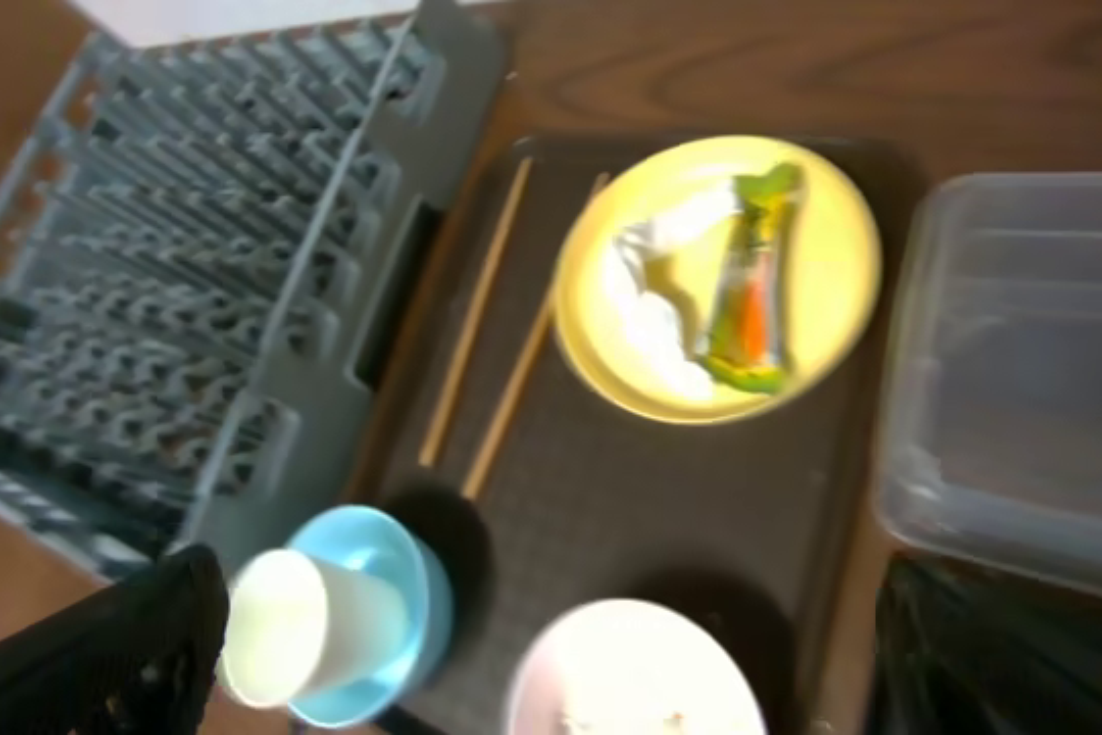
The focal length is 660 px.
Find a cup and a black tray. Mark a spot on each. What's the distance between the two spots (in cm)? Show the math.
Cup: pixel (319, 615), depth ≈ 33.4 cm
Black tray: pixel (682, 517), depth ≈ 36.0 cm
Gap across the image ≈ 19.4 cm
Depth gap = 36.0 - 33.4 = 2.6 cm
Distance = √(gap across the image² + depth gap²) = √(19.4² + 2.6²) = 19.6 cm
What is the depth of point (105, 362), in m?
0.62
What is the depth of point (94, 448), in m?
0.58
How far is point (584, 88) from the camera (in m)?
0.51
